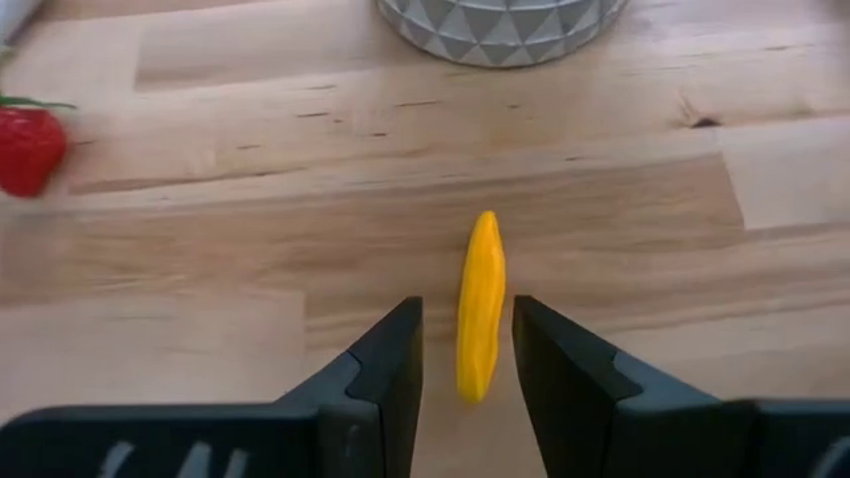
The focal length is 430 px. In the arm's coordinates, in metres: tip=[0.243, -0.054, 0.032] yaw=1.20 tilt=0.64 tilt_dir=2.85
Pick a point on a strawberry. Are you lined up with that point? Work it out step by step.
Strawberry: pixel (33, 141)
Going straight down, the gripper lands at: (471, 325)
Gap right in the image ≈ -0.166 m
Gap up in the image ≈ 0.068 m
Image right, in the arm's axes = (cos(yaw), sin(yaw)) = (cos(1.20), sin(1.20)) = (0.362, 0.932)
Image up, in the arm's axes = (-sin(yaw), cos(yaw)) = (-0.932, 0.362)
Move = gap right × image right + gap up × image up = -0.166 × (0.362, 0.932) + 0.068 × (-0.932, 0.362) = (-0.123, -0.130) m
New position = tip + move = (0.243, -0.054) + (-0.123, -0.130) = (0.120, -0.184) m
Distance to move = √((-0.123)² + (-0.130)²) = 0.179 m
Lined up (within 0.02 m)? 0.179 ≥ 0.02, so no
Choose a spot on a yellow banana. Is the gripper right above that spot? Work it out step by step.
Yellow banana: pixel (482, 287)
Going straight down, the gripper lands at: (471, 325)
Gap right in the image ≈ 0.004 m
Gap up in the image ≈ 0.014 m
Image right, in the arm's axes = (cos(yaw), sin(yaw)) = (cos(1.20), sin(1.20)) = (0.362, 0.932)
Image up, in the arm's axes = (-sin(yaw), cos(yaw)) = (-0.932, 0.362)
Move = gap right × image right + gap up × image up = 0.004 × (0.362, 0.932) + 0.014 × (-0.932, 0.362) = (-0.012, 0.009) m
New position = tip + move = (0.243, -0.054) + (-0.012, 0.009) = (0.231, -0.045) m
Distance to move = √((-0.012)² + 0.009²) = 0.015 m
Lined up (within 0.02 m)? 0.015 < 0.02, so yes
